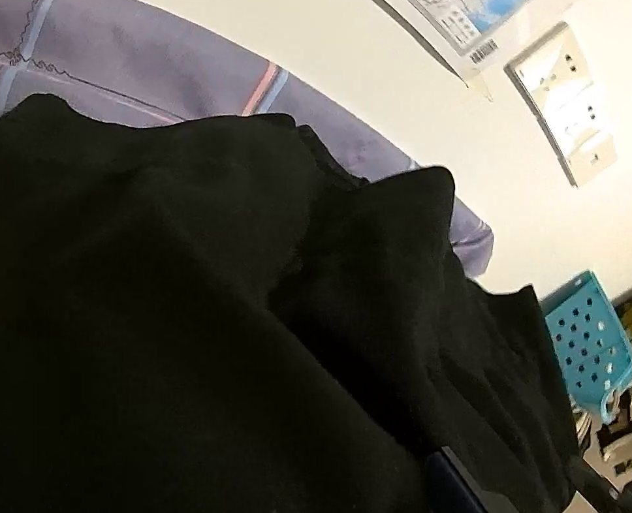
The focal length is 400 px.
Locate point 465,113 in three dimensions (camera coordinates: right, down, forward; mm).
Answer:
(151, -147, 364)

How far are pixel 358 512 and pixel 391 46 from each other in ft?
1.060

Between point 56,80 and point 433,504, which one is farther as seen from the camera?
point 56,80

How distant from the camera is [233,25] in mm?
253

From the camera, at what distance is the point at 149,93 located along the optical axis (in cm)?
23.4

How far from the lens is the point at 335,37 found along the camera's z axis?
28.1 cm

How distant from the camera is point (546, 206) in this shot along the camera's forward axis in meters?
0.503

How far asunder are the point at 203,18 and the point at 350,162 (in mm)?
180

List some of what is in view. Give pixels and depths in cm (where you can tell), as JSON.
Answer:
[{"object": "teal perforated plastic basket", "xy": [584, 349], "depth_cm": 67.5}, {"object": "crumpled black fabric garment", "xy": [102, 414]}]

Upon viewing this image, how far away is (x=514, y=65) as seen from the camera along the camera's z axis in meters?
0.321

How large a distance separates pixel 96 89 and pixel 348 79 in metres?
0.199

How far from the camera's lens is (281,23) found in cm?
26.2

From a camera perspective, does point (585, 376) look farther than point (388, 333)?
Yes

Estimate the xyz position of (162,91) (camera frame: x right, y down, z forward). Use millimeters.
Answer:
(-100, -119, 246)

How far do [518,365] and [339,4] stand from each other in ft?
1.019

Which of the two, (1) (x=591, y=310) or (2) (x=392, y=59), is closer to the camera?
(2) (x=392, y=59)

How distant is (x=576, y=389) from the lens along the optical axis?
0.666m

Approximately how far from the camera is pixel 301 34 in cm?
27.3
